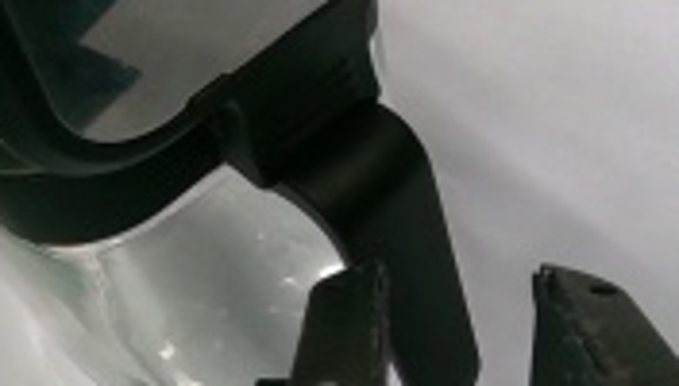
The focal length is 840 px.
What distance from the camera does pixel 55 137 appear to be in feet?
0.279

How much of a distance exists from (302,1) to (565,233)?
0.110m

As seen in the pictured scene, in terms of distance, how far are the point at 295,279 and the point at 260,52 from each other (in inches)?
3.92

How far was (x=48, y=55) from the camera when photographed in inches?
3.12

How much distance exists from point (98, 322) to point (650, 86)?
150mm

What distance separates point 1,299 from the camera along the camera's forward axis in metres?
0.209

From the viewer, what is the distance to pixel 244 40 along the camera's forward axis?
9.7cm

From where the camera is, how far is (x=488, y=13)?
0.254 m

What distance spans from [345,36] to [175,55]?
2.7cm

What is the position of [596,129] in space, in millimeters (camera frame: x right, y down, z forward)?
(65, -16, 212)

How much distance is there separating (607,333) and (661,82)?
0.155 m

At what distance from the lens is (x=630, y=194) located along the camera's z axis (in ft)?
0.638

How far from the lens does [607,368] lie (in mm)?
75

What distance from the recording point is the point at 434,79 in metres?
0.236

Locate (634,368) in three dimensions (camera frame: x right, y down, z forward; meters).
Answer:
(0.027, 0.016, 0.075)

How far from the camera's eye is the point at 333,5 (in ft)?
0.344

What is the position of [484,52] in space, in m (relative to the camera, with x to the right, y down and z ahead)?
(0.041, -0.039, 0.241)

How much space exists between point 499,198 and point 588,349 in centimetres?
12.3
